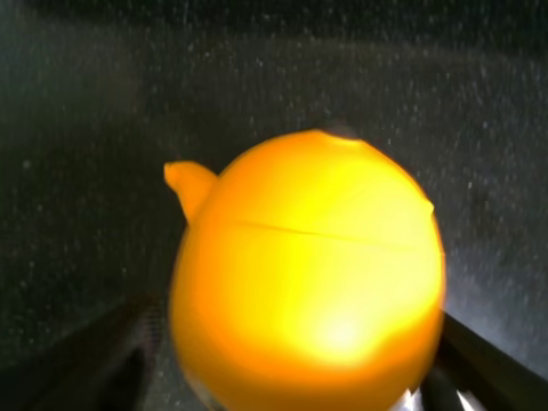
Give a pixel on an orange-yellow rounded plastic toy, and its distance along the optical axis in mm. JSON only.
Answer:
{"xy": [307, 274], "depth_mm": 67}

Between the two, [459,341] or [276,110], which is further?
[276,110]

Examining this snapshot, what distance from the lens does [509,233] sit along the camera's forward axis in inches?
7.71

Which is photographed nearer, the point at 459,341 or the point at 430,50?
the point at 459,341

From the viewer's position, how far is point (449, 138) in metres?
0.200

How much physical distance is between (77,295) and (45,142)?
8.5 centimetres

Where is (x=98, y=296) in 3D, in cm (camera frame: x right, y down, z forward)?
(-9.2, 4.8, 19.1)

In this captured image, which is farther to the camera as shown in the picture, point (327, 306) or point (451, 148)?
point (451, 148)

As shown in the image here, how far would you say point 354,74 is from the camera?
20.3 centimetres

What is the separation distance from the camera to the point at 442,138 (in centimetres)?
20.0

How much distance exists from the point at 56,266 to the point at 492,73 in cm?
25.7

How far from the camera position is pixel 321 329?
0.213 feet

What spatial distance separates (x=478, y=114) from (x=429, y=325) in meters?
0.167

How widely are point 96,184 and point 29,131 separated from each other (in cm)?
4.9

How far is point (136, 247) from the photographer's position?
0.634 feet

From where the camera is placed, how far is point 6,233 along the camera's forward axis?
193mm

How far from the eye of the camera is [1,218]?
19.4cm

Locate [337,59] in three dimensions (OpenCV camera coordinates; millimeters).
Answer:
(35, -80, 203)
